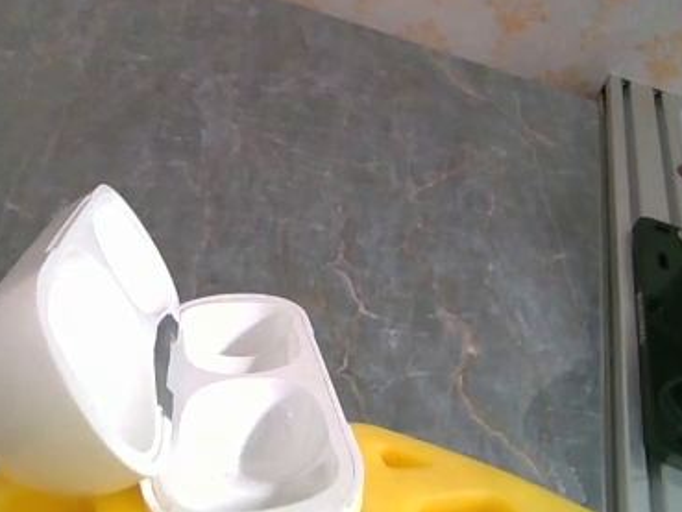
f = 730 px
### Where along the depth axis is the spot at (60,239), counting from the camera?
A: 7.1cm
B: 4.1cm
A

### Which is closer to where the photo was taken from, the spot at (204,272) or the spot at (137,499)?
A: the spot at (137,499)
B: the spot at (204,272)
A

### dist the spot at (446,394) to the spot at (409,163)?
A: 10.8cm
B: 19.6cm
B

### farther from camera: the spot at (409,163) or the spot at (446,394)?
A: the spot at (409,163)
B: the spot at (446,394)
A

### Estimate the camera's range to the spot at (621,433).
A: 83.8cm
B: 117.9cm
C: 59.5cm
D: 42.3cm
D

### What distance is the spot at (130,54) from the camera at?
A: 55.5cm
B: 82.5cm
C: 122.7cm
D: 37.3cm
A

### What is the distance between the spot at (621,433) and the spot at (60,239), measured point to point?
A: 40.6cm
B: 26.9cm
A

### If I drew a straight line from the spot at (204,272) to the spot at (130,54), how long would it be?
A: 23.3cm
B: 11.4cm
A

